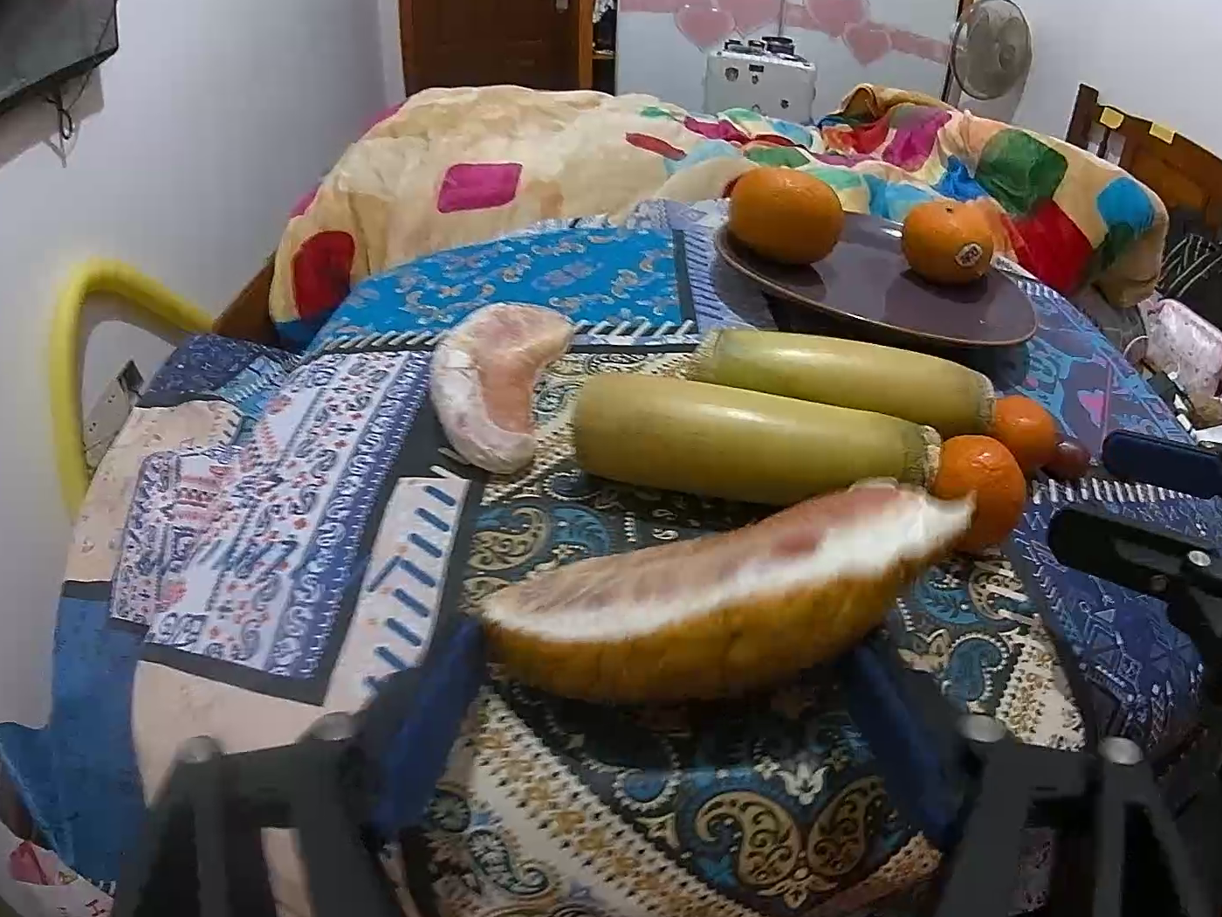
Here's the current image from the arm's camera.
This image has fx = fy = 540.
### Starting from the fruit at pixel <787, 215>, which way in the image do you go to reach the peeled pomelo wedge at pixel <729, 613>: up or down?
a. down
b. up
a

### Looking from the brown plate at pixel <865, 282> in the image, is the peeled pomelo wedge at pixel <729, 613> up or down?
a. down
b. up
a

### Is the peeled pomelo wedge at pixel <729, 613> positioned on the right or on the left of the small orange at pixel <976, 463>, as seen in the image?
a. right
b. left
b

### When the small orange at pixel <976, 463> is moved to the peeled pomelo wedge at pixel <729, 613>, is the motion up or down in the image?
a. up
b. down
b

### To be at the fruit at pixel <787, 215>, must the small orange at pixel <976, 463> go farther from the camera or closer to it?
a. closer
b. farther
b

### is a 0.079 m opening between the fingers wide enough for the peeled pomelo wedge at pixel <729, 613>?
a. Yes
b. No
a

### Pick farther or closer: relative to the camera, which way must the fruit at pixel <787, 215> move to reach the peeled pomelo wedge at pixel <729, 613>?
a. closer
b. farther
a

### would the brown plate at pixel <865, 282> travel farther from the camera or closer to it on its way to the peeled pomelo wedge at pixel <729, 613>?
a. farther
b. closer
b

